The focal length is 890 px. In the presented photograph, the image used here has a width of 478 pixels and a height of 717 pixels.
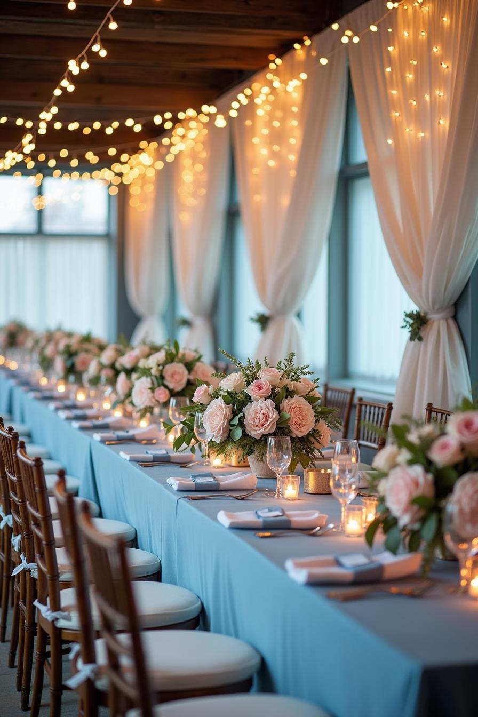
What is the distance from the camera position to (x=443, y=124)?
197 inches

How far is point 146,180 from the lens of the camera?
39.9 feet

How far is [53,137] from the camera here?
35.9 feet

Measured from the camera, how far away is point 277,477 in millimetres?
3145

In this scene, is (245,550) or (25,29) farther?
(25,29)

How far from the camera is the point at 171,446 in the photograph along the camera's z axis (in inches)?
173

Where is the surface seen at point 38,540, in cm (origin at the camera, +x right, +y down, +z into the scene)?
(-70, 64, 310)

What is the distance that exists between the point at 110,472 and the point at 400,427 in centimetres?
230

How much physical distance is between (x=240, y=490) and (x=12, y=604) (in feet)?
6.90

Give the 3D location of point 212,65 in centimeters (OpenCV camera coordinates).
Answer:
(-23, -255, 770)

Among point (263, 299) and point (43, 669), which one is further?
point (263, 299)

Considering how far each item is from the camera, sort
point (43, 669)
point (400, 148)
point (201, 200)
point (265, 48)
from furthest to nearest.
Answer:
point (201, 200) → point (265, 48) → point (400, 148) → point (43, 669)

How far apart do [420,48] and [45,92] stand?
4.81 meters

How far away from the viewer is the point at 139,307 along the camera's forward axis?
1247cm

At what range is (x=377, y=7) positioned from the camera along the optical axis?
18.6ft

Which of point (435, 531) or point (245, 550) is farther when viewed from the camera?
point (245, 550)

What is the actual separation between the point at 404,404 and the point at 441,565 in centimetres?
315

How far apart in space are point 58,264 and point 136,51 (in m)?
5.80

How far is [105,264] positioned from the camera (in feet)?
43.5

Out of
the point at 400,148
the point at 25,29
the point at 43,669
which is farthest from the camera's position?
the point at 25,29

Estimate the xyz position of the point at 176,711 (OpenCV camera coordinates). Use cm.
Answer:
(-14, 80, 200)

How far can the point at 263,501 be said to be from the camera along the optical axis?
308cm

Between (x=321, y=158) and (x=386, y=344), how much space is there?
155 cm
